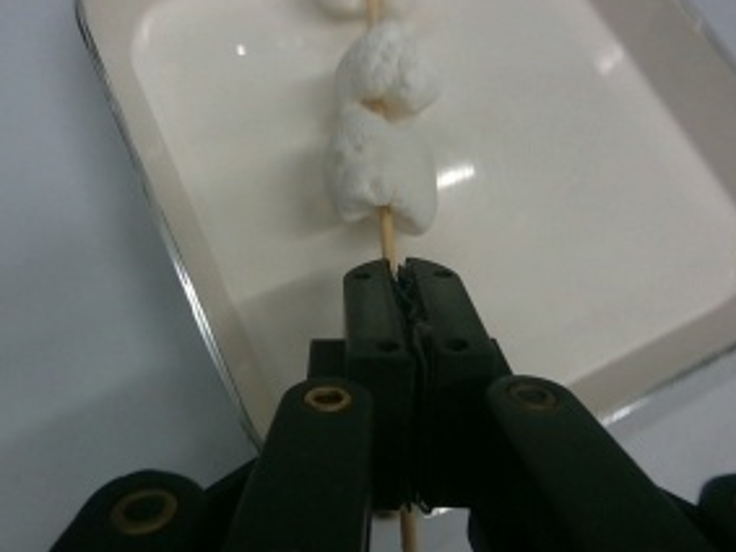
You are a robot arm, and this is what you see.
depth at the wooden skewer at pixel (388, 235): 112 millimetres
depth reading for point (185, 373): 120 millimetres
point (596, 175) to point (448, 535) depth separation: 38 millimetres
